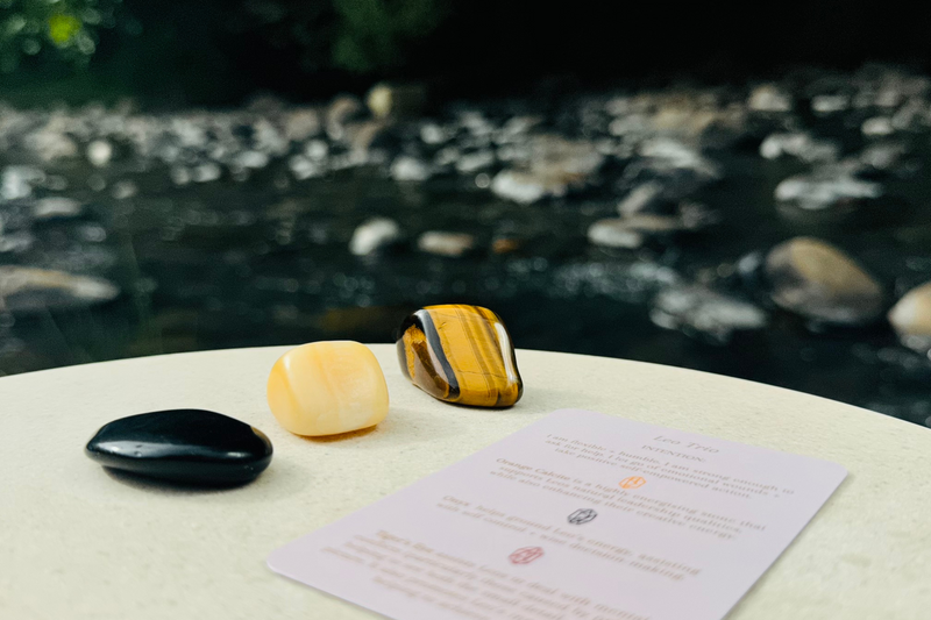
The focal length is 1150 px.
viewer distance to the tiger's eye stone near (460, 356)	255 millimetres
the pale yellow calcite stone near (327, 389) range from camera	230 millimetres
the black onyx stone near (183, 447) distance from viewpoint	207 millimetres
direct distance the pale yellow calcite stone near (327, 389)–the black onyx stone near (183, 447)	34 millimetres
real distance the spot at pixel (727, 494) to the tiger's eye stone near (460, 356)	71 millimetres
shallower of the spot at pixel (328, 371) and the spot at pixel (629, 519)	the spot at pixel (629, 519)
the spot at pixel (629, 519) → the spot at pixel (328, 371) length	69 millimetres
